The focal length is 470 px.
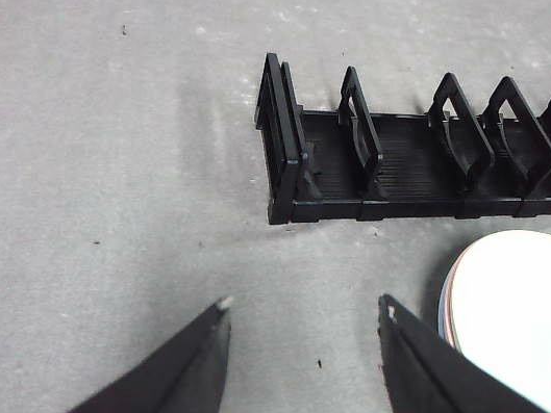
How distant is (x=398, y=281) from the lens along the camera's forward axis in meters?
0.370

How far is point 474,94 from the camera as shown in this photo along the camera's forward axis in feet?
1.731

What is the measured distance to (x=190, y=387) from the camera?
0.092 metres

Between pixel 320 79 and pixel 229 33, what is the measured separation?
11.1 centimetres

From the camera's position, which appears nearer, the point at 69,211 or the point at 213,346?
the point at 213,346

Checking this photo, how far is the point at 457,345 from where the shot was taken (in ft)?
1.042

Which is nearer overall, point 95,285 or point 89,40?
point 95,285

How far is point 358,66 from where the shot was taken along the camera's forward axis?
0.522m

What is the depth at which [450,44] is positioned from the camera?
0.578 metres

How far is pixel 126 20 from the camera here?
0.498m

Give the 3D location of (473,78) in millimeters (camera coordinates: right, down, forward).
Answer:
(234, -152, 545)

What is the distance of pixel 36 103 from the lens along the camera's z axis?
41.3cm

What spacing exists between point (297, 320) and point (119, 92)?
0.262 metres

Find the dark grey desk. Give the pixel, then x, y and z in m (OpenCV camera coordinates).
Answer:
(100,156), at (-0.141, -0.041, 0.393)

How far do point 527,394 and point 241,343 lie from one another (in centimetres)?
20.2

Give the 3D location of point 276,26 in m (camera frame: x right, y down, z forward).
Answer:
(0.001, -0.205, 0.536)

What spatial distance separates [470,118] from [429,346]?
33.6 centimetres

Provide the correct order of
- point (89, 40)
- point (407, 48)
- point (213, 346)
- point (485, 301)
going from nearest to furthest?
point (213, 346) < point (485, 301) < point (89, 40) < point (407, 48)
